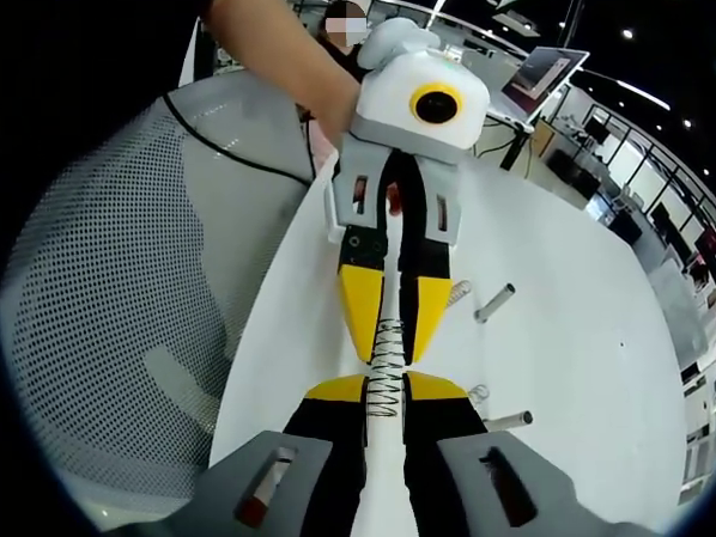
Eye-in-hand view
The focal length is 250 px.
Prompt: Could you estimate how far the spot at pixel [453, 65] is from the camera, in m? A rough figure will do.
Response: The spot at pixel [453, 65] sits about 0.09 m away.

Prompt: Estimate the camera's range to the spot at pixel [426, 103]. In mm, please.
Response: It's roughly 105 mm from the lens.

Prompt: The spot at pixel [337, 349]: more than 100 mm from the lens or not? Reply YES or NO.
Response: YES

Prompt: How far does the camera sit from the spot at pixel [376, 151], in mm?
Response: The spot at pixel [376, 151] sits about 142 mm away.

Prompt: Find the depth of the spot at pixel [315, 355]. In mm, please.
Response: The camera is 194 mm from the spot at pixel [315, 355].

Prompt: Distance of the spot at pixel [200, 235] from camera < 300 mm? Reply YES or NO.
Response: YES

